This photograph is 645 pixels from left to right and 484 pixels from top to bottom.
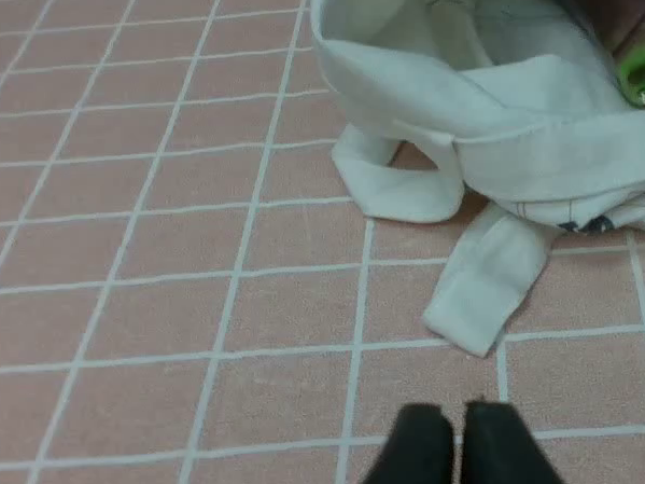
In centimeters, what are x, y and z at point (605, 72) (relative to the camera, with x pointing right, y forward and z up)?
(11.6, 38.8, 6.9)

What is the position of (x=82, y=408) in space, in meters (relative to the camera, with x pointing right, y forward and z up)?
(-0.073, 0.312, -0.051)

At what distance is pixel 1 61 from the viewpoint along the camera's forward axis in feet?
1.588

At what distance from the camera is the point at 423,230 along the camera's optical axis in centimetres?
34.3

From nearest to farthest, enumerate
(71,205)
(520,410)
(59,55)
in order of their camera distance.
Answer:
(520,410)
(71,205)
(59,55)

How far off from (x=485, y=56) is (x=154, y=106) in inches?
5.78

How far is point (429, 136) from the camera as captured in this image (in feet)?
0.951

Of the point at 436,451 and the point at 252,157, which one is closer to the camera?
the point at 436,451

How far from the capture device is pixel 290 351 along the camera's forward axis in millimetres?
312

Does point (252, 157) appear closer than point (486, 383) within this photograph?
No

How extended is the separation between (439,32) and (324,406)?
17.1cm

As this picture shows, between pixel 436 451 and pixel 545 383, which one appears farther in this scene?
pixel 545 383

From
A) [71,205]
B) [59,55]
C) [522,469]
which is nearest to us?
[522,469]

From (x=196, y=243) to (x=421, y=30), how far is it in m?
0.115

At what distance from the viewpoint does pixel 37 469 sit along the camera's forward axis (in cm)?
29.7

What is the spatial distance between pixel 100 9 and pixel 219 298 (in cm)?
23.4

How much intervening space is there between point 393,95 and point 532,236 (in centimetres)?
7.2

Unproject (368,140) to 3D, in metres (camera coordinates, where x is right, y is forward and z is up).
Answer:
(0.018, 0.371, 0.039)

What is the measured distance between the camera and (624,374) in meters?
0.281

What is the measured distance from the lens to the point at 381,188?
0.350m

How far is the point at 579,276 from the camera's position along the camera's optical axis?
1.026 feet

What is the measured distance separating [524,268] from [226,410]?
0.342 ft

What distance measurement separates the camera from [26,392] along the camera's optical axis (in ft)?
1.053
